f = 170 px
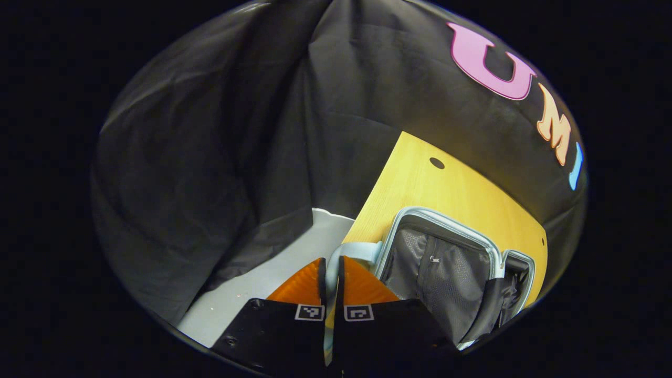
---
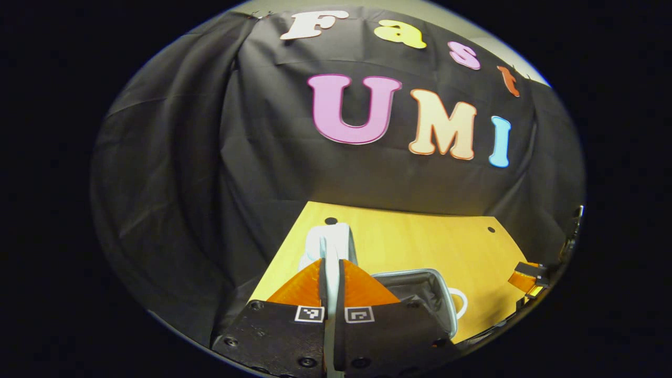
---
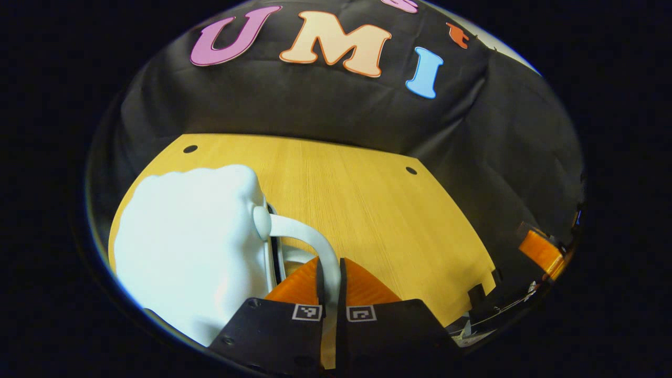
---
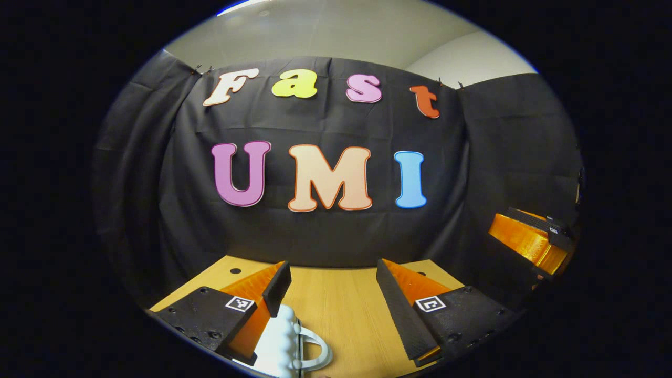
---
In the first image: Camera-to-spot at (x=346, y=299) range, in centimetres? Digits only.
7.3
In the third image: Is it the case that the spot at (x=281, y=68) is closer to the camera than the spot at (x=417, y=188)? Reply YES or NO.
YES
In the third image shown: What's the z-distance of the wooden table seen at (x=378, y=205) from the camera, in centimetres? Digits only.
43.6
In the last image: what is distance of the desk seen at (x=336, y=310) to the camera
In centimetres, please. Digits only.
41.2
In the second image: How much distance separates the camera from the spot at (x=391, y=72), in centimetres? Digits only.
42.0
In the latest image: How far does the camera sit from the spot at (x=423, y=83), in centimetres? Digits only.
64.2
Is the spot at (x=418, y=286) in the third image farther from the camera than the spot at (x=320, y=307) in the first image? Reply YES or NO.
YES
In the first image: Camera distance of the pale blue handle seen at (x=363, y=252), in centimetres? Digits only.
14.7
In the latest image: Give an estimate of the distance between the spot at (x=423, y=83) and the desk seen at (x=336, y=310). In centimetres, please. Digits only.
122.8
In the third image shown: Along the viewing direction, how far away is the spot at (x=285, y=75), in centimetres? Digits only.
38.3
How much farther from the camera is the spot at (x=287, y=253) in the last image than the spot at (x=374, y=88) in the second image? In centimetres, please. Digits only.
22.7
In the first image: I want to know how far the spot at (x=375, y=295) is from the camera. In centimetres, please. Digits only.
7.6
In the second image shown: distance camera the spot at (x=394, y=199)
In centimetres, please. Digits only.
70.7
